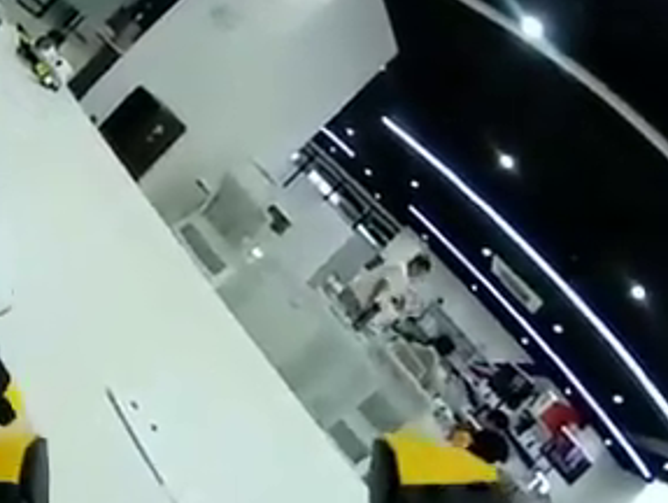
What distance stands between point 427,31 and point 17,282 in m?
3.909

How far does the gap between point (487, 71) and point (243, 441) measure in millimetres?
3632

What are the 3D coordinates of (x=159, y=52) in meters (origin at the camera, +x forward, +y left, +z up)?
(3.050, 1.175, 1.394)

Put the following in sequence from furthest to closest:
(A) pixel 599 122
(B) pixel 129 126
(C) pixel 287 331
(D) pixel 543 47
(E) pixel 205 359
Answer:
(A) pixel 599 122
(B) pixel 129 126
(D) pixel 543 47
(C) pixel 287 331
(E) pixel 205 359

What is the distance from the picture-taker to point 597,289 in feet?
15.421

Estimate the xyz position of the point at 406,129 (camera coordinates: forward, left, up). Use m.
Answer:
(5.019, -0.792, 1.249)

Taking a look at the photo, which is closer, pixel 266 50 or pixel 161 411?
pixel 161 411

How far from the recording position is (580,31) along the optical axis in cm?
247.5

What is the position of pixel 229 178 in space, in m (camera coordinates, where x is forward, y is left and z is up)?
(2.701, 0.588, 0.414)

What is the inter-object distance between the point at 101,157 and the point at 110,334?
77.4 cm

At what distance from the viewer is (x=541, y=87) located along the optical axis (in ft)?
10.762

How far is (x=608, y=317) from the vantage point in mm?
4762

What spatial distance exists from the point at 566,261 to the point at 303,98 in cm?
333.2

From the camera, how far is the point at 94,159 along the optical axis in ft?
3.648

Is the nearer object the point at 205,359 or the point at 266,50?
the point at 205,359

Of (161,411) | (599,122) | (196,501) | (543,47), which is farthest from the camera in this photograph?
(599,122)

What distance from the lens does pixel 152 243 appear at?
101.9cm

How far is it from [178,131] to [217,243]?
729 millimetres

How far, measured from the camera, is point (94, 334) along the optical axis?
1.784 feet

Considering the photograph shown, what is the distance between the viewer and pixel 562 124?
3419 mm

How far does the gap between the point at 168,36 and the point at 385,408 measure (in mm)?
2772

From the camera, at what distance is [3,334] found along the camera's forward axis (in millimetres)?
387

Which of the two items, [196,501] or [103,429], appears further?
[196,501]
